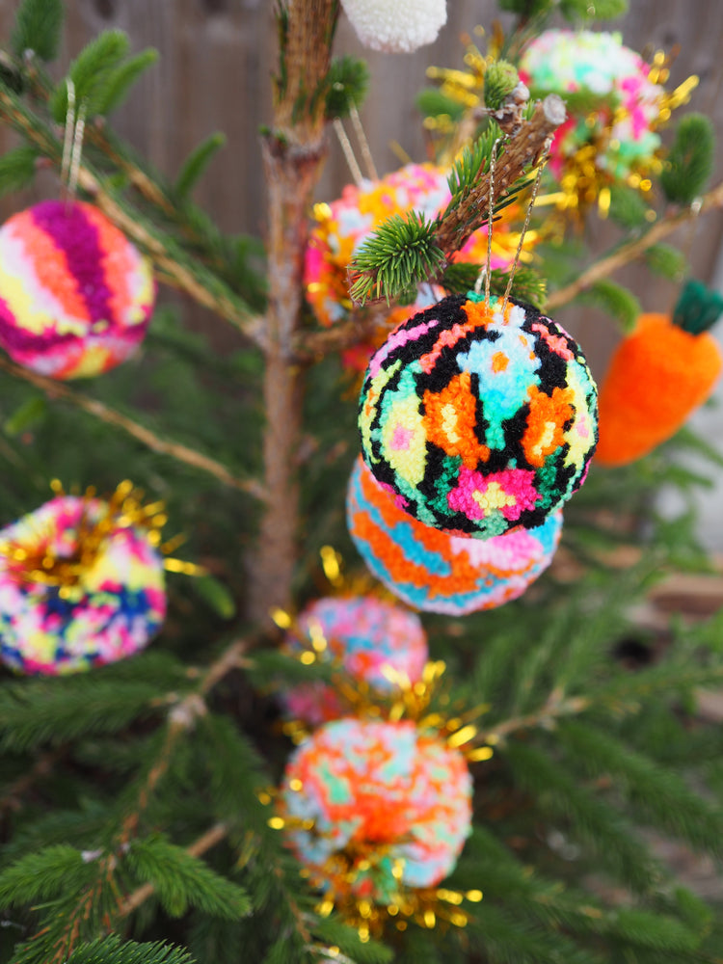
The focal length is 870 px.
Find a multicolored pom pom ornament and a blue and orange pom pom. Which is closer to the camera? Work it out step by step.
Multicolored pom pom ornament: pixel (478, 415), depth: about 23.7 cm
Blue and orange pom pom: pixel (442, 554), depth: about 29.5 cm
Comparison: 23.7 < 29.5
Closer to the camera: multicolored pom pom ornament
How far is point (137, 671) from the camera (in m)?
0.398
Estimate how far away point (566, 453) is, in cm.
24.0
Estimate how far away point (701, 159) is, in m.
0.348
